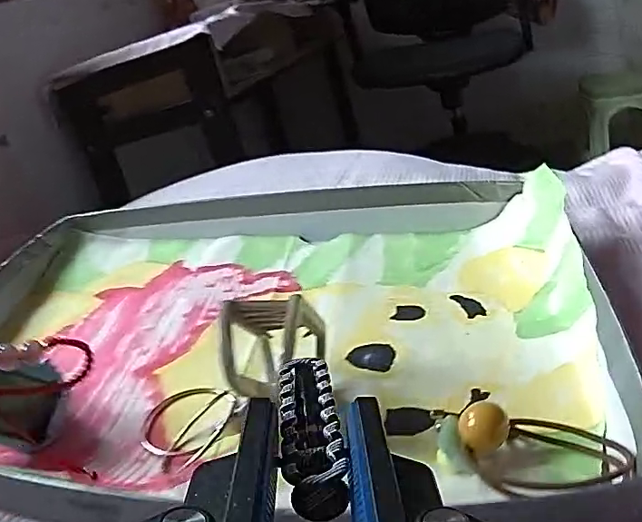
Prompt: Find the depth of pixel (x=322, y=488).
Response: 0.104 m

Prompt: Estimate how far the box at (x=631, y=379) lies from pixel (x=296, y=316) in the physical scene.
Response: 0.123 m

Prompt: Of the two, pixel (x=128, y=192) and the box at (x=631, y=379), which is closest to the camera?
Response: the box at (x=631, y=379)

